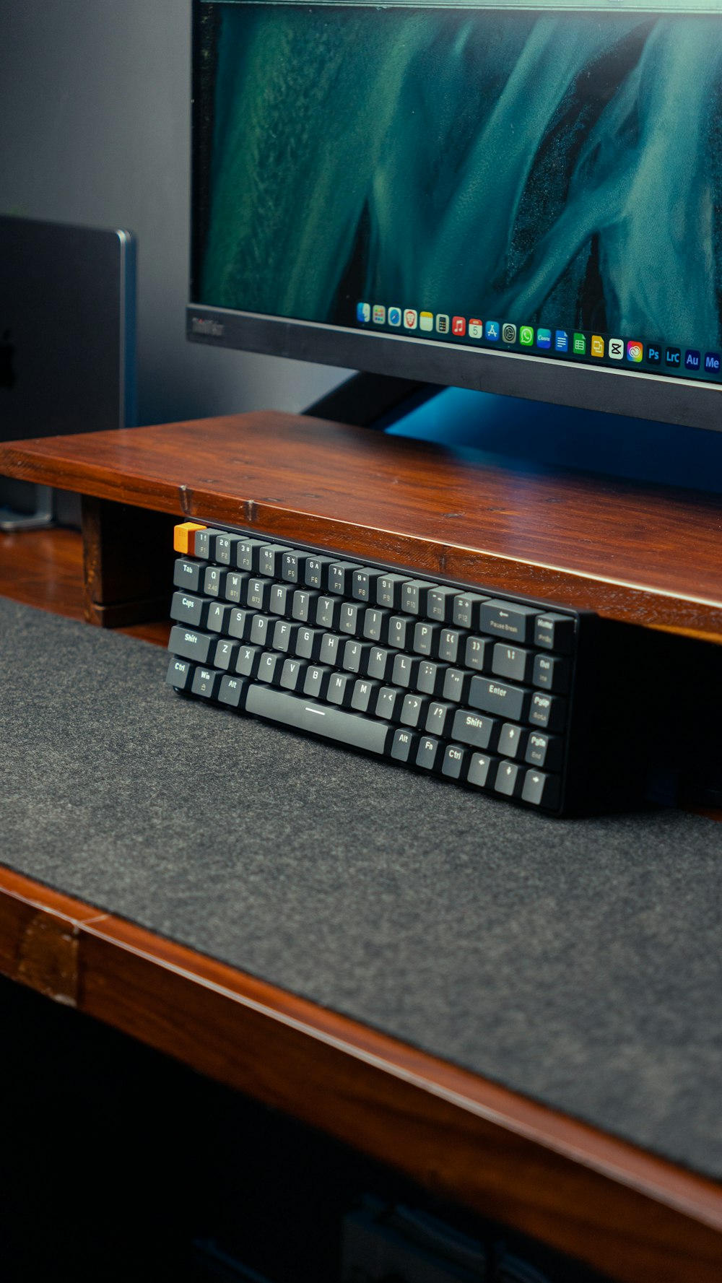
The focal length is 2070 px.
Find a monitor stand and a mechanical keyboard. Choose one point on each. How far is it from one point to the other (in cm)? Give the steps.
Monitor stand: pixel (372, 401), depth ≈ 198.2 cm
Mechanical keyboard: pixel (383, 661), depth ≈ 146.3 cm
Gap across the image ≈ 24.4 cm
Depth gap = 198.2 - 146.3 = 51.9 cm
Distance = √(gap across the image² + depth gap²) = √(24.4² + 51.9²) = 57.3 cm
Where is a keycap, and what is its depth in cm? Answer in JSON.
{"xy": [318, 719], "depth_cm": 150.1}
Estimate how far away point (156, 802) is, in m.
1.381
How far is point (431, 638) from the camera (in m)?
1.432
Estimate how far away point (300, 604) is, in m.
1.505
